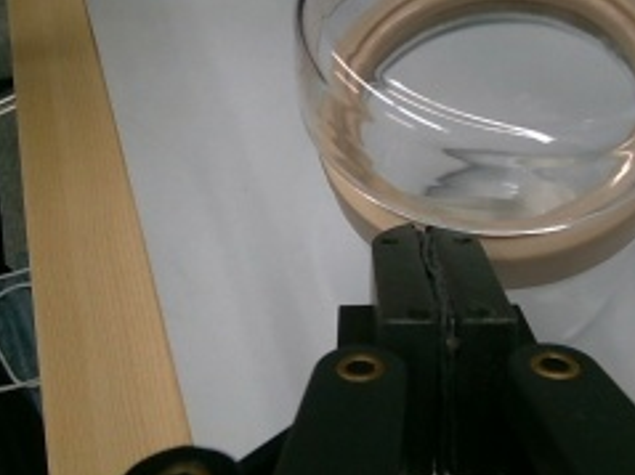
Please identify which of the point at column 128, row 383 and the point at column 65, row 126 is nearest the camera.
The point at column 128, row 383.

Please identify which of the point at column 519, row 317 and the point at column 110, row 295 is nearest the camera.
The point at column 519, row 317.

Please identify which of the point at column 51, row 277 and the point at column 407, row 311 is nearest the camera.
The point at column 407, row 311.

Can you tell if the point at column 357, row 380 is more than 14cm away from the camera?
No.

